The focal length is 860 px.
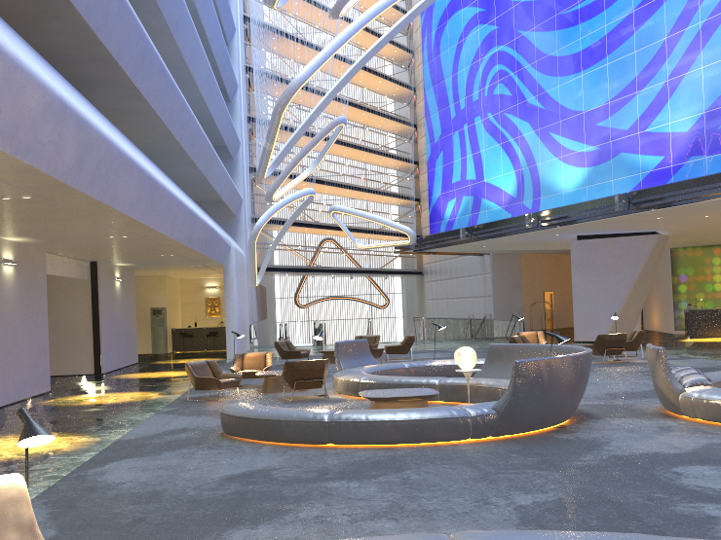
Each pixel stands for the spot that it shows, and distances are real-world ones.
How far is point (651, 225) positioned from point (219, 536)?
26.7m

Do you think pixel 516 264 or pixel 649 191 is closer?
pixel 649 191

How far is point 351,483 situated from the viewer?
8430 millimetres

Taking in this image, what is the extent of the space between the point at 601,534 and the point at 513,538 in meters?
0.49

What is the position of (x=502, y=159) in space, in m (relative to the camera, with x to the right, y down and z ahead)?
(5.71, -4.47, 35.29)

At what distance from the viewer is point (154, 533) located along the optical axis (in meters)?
6.72

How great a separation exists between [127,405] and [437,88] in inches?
1089

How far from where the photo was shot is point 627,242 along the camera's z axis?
32.9 metres

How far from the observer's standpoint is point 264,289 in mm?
54460

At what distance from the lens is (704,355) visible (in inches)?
941

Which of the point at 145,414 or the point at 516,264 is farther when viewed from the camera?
the point at 516,264

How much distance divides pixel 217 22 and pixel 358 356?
16081 millimetres

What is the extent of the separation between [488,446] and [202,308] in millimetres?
33728

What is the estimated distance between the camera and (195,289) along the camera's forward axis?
42.7 metres

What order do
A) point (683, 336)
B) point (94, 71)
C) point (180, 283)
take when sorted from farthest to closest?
point (180, 283) > point (683, 336) > point (94, 71)

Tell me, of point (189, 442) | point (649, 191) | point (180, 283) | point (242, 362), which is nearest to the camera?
point (189, 442)

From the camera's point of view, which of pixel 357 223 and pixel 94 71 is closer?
pixel 94 71

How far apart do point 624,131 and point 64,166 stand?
21.6 m

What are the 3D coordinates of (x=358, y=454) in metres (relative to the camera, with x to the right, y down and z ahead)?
(-0.03, 2.16, 10.02)

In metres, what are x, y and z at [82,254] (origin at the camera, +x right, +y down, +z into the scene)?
(-7.52, -0.42, 23.10)

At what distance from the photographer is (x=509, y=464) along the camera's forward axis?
9109 millimetres

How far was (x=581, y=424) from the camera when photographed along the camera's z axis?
38.7 feet

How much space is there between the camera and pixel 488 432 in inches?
420
